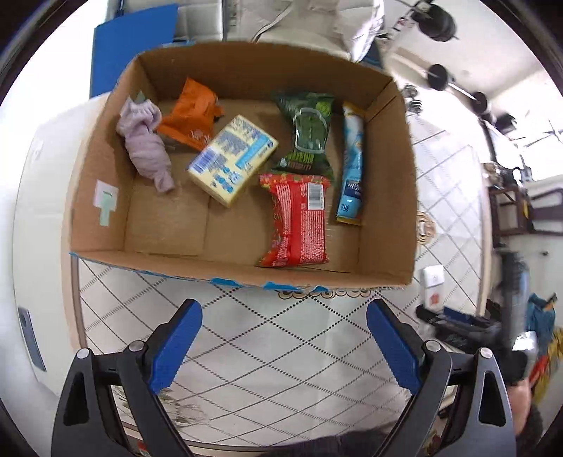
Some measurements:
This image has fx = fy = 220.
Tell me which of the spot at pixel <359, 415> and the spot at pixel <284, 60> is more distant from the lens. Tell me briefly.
The spot at pixel <359, 415> is the farther one.
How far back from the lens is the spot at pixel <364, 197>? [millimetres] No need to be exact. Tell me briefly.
Depth: 278 millimeters.
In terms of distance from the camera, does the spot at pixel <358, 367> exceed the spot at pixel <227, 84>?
Yes.
